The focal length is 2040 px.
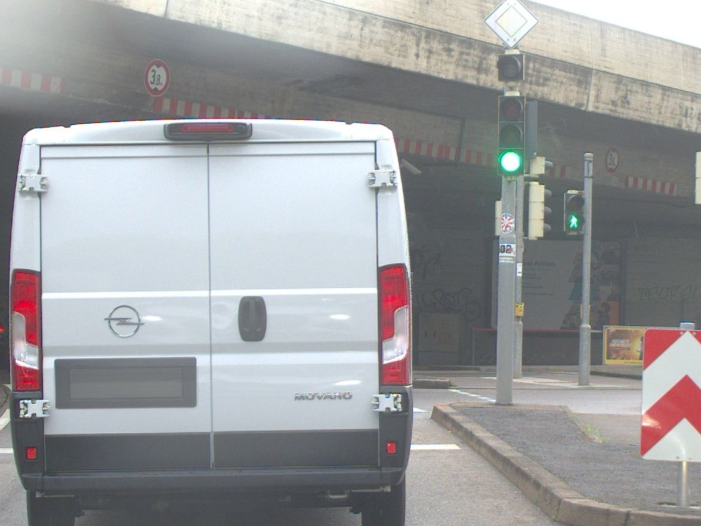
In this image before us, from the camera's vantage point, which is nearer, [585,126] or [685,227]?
[585,126]

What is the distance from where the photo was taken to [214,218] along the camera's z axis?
32.3 feet

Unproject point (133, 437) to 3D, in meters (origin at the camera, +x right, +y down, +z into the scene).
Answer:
(-1.05, 0.84, 9.86)

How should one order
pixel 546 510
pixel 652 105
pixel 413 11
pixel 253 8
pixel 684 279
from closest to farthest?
pixel 546 510
pixel 253 8
pixel 413 11
pixel 652 105
pixel 684 279

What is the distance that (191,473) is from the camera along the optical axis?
32.3 ft

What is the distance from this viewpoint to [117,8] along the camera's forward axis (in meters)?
29.8

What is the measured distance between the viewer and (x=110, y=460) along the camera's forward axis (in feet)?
32.2

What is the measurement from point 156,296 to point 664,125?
3317cm

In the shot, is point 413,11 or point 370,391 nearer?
point 370,391

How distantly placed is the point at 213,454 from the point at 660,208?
140 ft

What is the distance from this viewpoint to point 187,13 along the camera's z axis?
29736mm

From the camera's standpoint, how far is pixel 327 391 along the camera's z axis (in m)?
9.87

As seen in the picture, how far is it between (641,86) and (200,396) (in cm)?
3042

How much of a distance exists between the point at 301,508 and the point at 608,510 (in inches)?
73.2

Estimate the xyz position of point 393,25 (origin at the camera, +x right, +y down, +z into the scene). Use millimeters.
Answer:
(700, -3845, 33356)

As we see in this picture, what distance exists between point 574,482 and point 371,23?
2080 cm

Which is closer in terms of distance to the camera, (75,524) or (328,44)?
(75,524)

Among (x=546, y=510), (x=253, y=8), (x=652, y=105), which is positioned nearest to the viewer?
(x=546, y=510)

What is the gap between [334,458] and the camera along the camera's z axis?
987 centimetres

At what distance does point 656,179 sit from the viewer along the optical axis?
44973 millimetres

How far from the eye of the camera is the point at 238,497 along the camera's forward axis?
977cm

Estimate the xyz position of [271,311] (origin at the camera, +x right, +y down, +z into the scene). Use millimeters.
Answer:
(-379, 235, 9834)

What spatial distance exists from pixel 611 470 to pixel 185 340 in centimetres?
495
